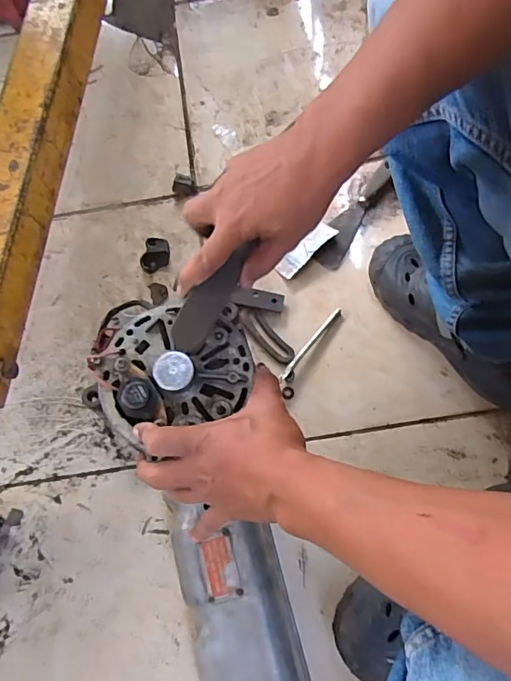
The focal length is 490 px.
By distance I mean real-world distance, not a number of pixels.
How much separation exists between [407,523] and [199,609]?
36.1 centimetres

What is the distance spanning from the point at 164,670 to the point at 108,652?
0.070 m

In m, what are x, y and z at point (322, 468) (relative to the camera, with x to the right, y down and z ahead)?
(0.042, 0.082, 0.312)

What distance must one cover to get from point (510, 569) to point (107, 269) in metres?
0.665

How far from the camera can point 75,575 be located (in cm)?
60.5

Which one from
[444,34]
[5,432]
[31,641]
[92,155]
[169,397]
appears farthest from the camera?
[92,155]

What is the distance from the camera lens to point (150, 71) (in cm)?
85.8

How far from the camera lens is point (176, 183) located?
76.4cm

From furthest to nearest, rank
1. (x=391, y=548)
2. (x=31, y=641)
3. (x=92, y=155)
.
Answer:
(x=92, y=155)
(x=31, y=641)
(x=391, y=548)

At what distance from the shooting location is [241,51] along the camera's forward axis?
33.51 inches

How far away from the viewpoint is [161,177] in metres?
0.785

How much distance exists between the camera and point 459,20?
27.8 cm

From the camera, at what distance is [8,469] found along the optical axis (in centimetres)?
65.5

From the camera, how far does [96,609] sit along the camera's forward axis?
1.944ft

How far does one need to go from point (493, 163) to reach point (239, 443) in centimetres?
28.0

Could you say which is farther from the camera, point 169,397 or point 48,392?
point 48,392

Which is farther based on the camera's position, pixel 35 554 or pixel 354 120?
pixel 35 554

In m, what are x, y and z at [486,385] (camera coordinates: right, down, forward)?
(0.277, 0.055, 0.589)

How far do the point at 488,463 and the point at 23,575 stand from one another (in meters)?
0.594

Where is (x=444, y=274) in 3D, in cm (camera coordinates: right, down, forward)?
(18.7, -6.6, 48.6)

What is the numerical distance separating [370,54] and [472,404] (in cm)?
47.3

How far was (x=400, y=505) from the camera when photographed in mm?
260

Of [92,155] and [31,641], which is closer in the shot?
[31,641]
